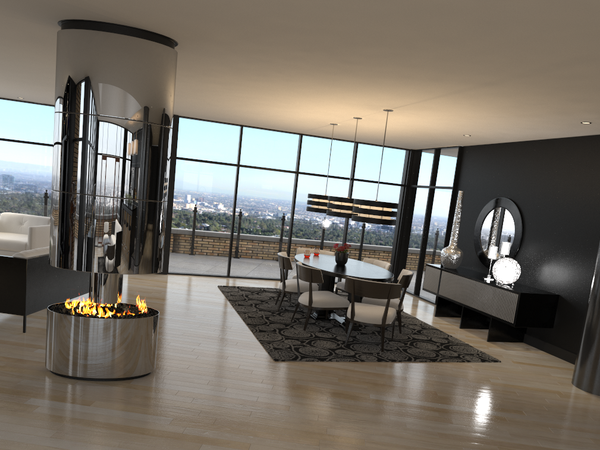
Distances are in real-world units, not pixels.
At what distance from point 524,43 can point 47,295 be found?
4.97 meters

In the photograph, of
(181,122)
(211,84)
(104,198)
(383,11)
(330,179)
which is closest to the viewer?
(383,11)

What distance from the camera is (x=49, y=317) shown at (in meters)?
4.17

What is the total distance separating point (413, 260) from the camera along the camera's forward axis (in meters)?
10.0

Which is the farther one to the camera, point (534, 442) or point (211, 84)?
point (211, 84)

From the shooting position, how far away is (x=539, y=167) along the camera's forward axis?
718 centimetres

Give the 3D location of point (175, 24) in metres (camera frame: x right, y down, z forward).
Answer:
(-0.87, -1.39, 3.81)

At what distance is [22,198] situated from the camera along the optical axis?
31.6ft

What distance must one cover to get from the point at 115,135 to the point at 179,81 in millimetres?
2119

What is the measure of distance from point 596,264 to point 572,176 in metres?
1.67

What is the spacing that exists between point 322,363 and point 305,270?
56.4 inches

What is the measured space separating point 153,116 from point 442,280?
537cm

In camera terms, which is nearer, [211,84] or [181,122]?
[211,84]

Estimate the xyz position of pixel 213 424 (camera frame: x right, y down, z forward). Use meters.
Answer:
(-0.61, 1.41, 3.59)

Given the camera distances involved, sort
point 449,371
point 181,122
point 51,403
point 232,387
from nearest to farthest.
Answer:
point 51,403 < point 232,387 < point 449,371 < point 181,122

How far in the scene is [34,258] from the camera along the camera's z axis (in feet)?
17.2

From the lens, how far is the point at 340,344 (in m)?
5.93

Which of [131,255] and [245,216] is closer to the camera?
[131,255]

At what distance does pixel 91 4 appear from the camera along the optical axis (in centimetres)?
357

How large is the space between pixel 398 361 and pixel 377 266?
2107mm

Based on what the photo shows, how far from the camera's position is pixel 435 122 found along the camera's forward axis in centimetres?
682

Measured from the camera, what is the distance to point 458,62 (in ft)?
13.0

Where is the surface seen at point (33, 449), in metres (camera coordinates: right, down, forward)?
(-1.59, 1.33, 3.02)
